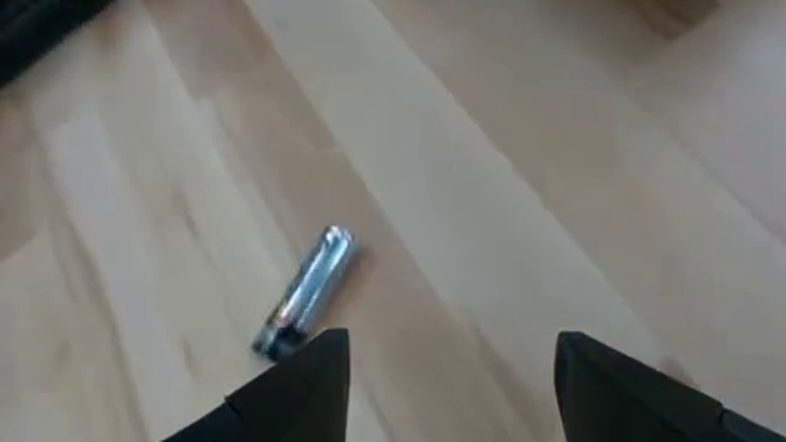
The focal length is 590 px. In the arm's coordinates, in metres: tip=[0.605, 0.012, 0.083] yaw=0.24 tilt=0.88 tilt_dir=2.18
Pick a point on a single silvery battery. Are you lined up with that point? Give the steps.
Single silvery battery: pixel (304, 291)
Where the gripper would land if it went straight down: (534, 418)
Gap right in the picture ≈ -0.070 m
Gap up in the picture ≈ 0.044 m
Picture right, in the arm's axes = (cos(yaw), sin(yaw)) = (cos(0.24), sin(0.24)) = (0.971, 0.238)
Picture up, in the arm's axes = (-sin(yaw), cos(yaw)) = (-0.238, 0.971)
Move = gap right × picture right + gap up × picture up = -0.070 × (0.971, 0.238) + 0.044 × (-0.238, 0.971) = (-0.078, 0.026) m
New position = tip + move = (0.605, 0.012) + (-0.078, 0.026) = (0.527, 0.038) m
Length of the move = √((-0.078)² + 0.026²) = 0.082 m
Lined up (within 0.02 m)? 0.082 ≥ 0.02, so no
